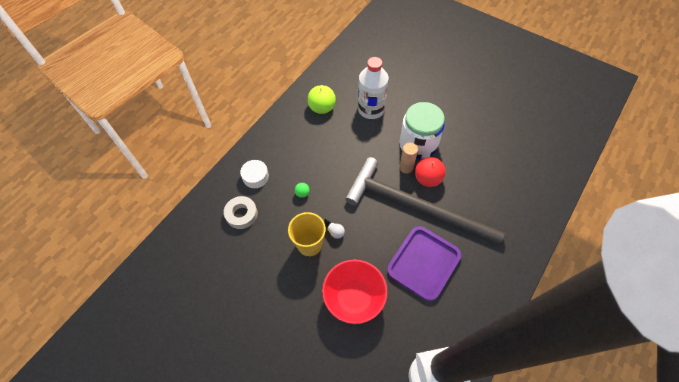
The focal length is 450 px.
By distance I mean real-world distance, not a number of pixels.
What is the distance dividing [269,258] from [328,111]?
0.369 metres

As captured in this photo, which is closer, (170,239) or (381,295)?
(381,295)

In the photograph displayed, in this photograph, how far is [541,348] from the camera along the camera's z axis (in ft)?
1.027

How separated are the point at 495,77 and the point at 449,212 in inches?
16.38

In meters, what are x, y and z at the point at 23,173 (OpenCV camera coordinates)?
(-1.462, -0.079, 2.080)

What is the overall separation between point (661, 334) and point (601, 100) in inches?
41.64

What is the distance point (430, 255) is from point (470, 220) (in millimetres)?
109

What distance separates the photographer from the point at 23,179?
206.6 cm

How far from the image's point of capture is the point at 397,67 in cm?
113.4

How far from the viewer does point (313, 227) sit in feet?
2.919

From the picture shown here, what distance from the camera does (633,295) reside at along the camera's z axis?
0.192 m

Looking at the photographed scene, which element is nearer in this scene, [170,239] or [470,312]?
[470,312]

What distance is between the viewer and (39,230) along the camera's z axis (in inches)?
76.43

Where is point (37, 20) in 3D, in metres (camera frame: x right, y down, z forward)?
(-1.129, -0.636, 1.683)

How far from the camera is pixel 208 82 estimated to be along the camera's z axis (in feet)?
7.648

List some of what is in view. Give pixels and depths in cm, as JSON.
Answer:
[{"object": "cup", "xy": [307, 233], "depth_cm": 90.8}, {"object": "bulb", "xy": [334, 229], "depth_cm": 89.1}, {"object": "bowl", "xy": [355, 291], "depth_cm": 85.5}, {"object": "bottle", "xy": [373, 89], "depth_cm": 96.7}]

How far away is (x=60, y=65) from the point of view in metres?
1.778
